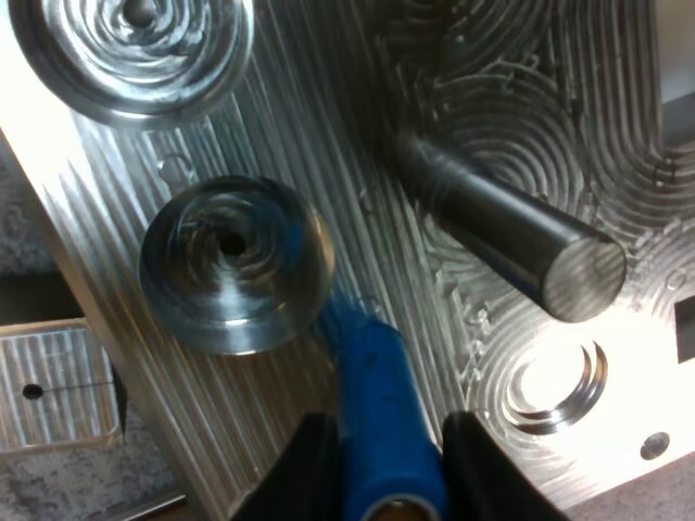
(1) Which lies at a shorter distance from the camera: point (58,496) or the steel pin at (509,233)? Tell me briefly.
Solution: Going with the steel pin at (509,233).
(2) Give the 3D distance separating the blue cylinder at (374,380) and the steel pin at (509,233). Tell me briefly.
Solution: It comes to 3.7 cm.
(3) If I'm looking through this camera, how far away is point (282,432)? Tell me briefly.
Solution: The depth is 16.0 cm.
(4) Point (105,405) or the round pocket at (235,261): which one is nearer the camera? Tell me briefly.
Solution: The round pocket at (235,261) is closer.
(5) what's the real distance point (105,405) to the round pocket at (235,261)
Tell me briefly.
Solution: ~6.2 cm
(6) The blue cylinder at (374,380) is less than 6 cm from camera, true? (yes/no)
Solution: No.
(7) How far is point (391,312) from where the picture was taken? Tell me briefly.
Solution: It's about 15.6 cm away.
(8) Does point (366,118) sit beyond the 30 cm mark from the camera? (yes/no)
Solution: No.
